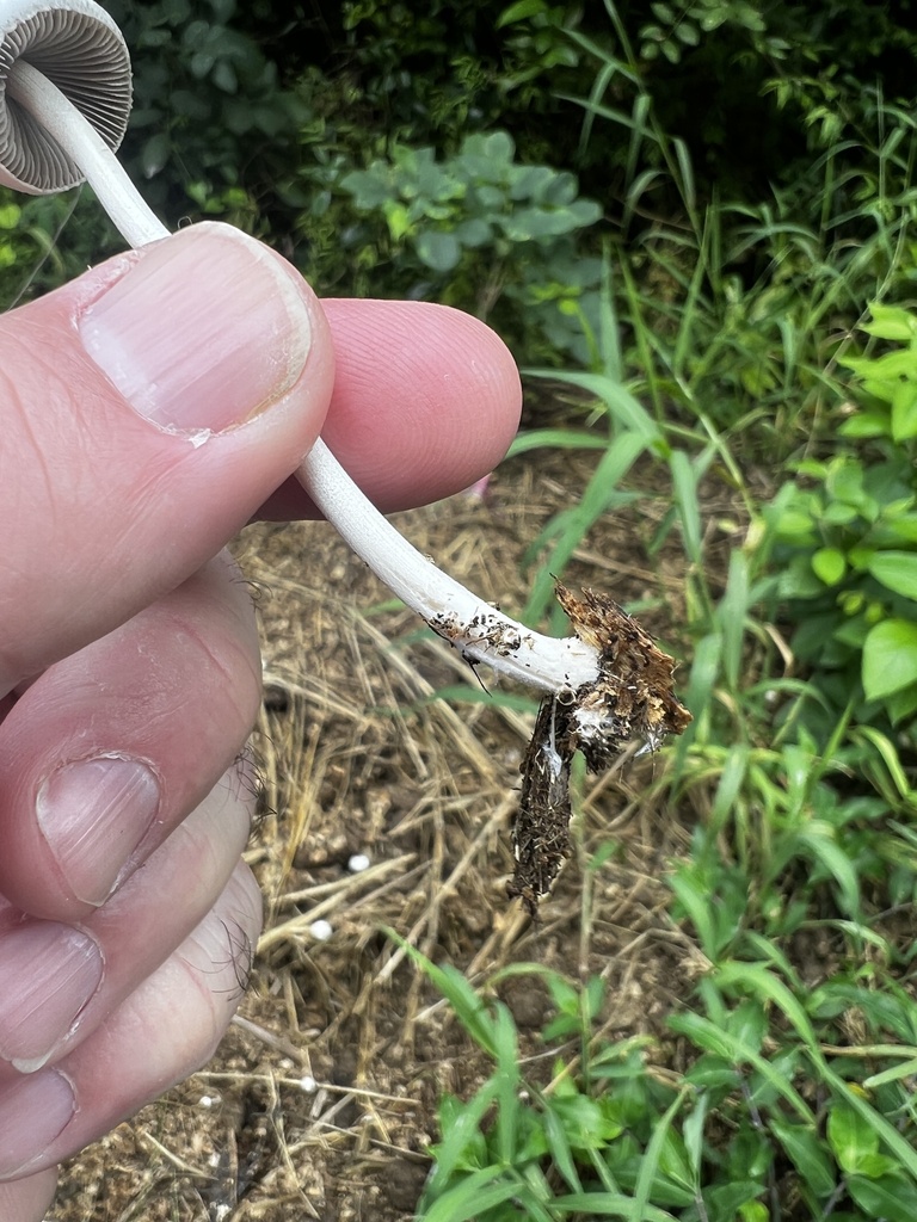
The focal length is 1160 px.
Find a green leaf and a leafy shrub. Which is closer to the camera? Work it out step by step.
Green leaf: at (806, 1155), depth ~ 66.0 cm
Leafy shrub: at (475, 238), depth ~ 111.7 cm
Comparison: 66.0 < 111.7
Closer: green leaf
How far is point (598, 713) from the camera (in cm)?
60.9
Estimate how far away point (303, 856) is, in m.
0.93
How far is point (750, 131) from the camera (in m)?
1.41
